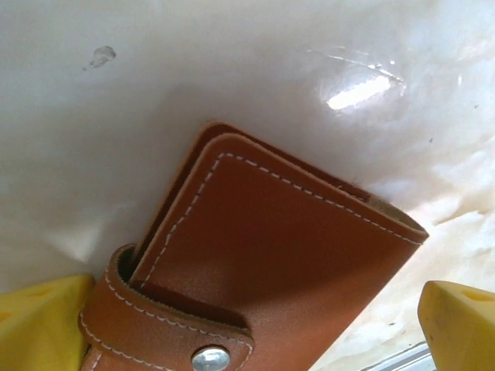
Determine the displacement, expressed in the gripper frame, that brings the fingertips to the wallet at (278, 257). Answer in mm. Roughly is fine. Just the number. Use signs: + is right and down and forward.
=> (5, -21, -9)
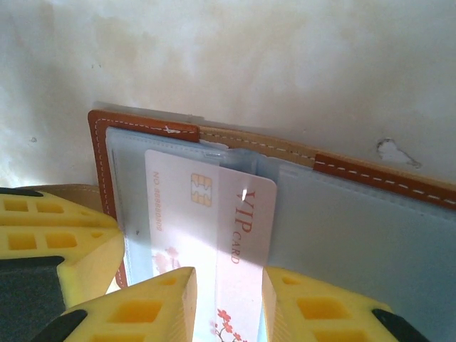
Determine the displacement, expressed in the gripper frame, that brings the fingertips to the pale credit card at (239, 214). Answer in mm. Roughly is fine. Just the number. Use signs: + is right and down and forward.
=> (3, -16, 16)
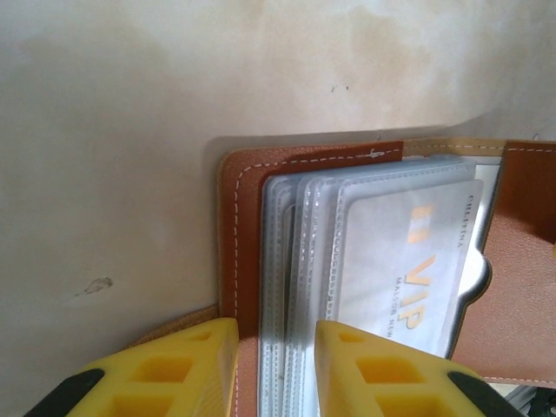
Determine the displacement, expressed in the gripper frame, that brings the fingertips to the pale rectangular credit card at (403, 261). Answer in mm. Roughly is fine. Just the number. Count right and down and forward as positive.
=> (38, -15, 15)
